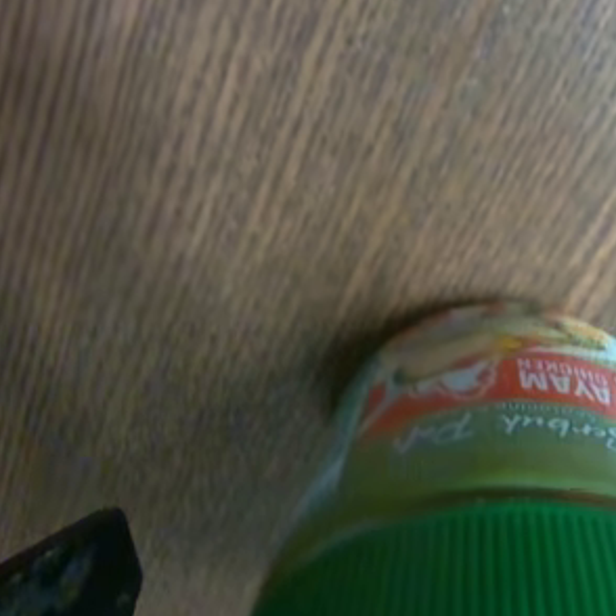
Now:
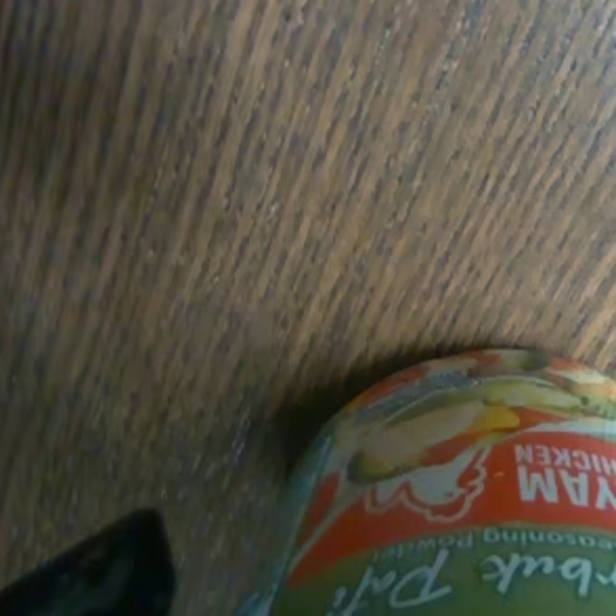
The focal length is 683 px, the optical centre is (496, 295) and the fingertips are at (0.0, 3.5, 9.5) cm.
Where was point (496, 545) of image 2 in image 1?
[504, 410]
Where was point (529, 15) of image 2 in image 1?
[531, 45]
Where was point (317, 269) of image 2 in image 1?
[363, 238]
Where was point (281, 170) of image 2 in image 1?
[339, 159]
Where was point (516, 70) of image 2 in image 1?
[522, 86]
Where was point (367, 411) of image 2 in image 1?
[405, 343]
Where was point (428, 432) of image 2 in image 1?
[453, 351]
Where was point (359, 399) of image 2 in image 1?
[395, 338]
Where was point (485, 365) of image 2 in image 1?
[494, 311]
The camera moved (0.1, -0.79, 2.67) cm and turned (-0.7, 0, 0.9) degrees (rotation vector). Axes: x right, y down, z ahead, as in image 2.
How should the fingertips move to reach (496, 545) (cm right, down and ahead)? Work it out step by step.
Same point in image 1: (504, 410)
Lens distortion: small
Corrected for the turn = (504, 410) rotated by (0.7, 0, -0.9) degrees = (506, 401)
Parallax in y = 401 - 545 = -144 px
Pixels from centre = 401 - 295 = 106 px
Depth = (focal length * move down - pixels from centre * move ahead) / parallax = (683 * (-0.79) - 106 * 2.67) / (-144) = (-539.57 - 283.02) / (-144) = -822.59 / (-144) = 5.7 cm
Right of the camera = (x - centre x) * depth / focal length = (496 - 496) * 5.7 / 683 = 0.0 cm
Down from the camera = (y - centre y) * depth / focal length = (545 - 295) * 5.7 / 683 = 2.1 cm
Offset = (right, down, depth) - fingertips = (0.0, 2.1, 5.7) - (0.0, 3.5, 9.5) = (0.0, -1.4, -3.8) cm
Would closing now pinch that exact spot? no
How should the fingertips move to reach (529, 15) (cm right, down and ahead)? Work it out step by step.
Same point in image 1: (531, 45)
Lens distortion: small, but the parallax is too slight for a reliable depth
Depth by eye ~ 8.5 cm
Right of the camera = (x - centre x) * depth / focal length = (529 - 496) * 8.5 / 683 = 0.4 cm
Down from the camera = (y - centre y) * depth / focal length = (15 - 295) * 8.5 / 683 = -3.5 cm
Offset = (right, down, depth) - fingertips = (0.4, -3.5, 8.5) - (0.0, 3.5, 9.5) = (0.4, -7.0, -1.0) cm
Would closing now pinch that exact spot? no
